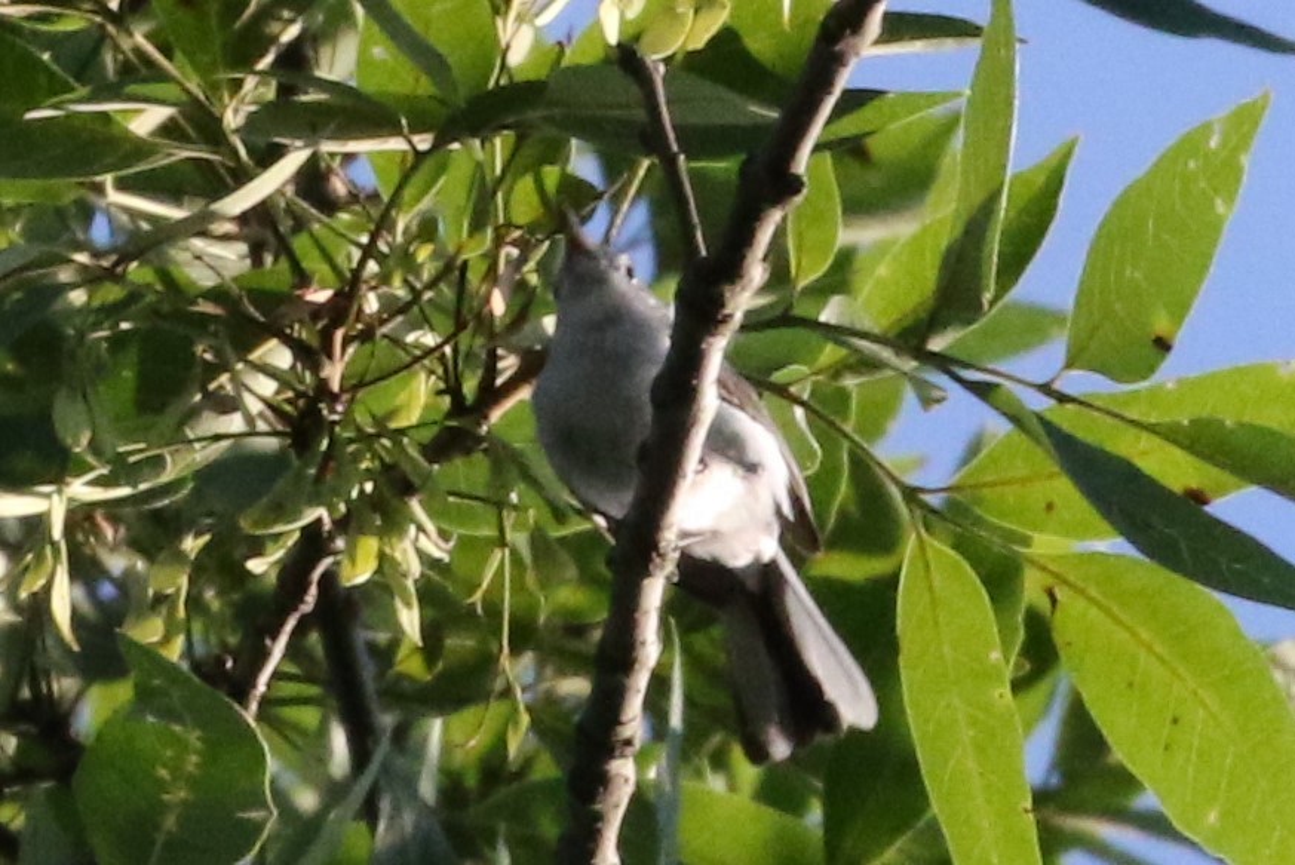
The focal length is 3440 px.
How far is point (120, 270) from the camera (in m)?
0.480
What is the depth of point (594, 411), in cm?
60.0
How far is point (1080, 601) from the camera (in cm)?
51.0
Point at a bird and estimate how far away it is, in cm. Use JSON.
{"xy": [714, 503], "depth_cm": 62.1}
